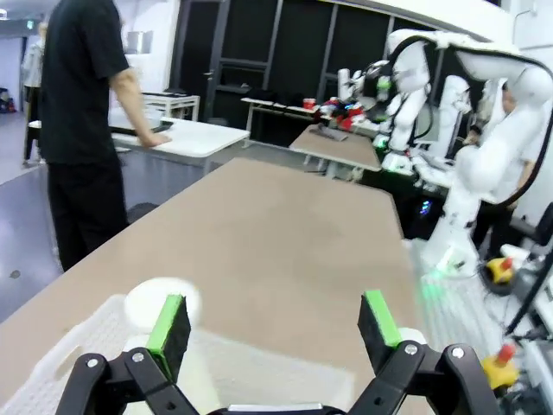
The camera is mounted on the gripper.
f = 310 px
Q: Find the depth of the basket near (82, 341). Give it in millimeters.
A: 267 millimeters
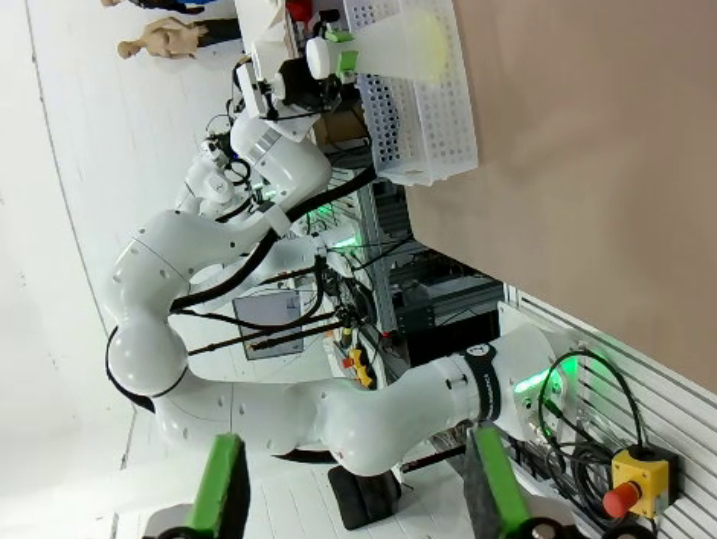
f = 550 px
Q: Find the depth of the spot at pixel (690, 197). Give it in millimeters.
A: 370 millimeters
